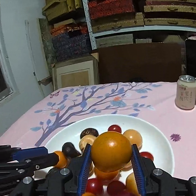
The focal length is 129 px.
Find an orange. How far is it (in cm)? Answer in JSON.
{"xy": [111, 153], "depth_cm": 10.2}
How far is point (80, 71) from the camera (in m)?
1.305
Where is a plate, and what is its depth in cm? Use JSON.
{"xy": [161, 137], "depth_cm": 23.1}
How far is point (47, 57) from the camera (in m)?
1.383
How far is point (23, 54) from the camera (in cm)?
105.9
